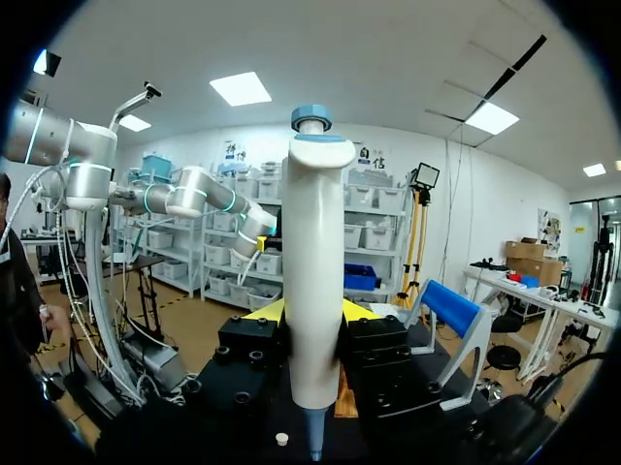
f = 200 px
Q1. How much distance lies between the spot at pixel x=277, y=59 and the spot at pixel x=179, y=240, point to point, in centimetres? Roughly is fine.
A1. About 301 cm

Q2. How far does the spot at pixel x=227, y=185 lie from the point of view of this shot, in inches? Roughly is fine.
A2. About 89 in

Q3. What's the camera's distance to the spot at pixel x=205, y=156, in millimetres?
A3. About 2908 mm

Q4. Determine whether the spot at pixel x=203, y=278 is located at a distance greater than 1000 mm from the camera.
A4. Yes

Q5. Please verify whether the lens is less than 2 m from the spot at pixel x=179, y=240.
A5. No

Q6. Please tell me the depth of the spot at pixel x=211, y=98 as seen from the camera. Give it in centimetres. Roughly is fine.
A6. About 202 cm

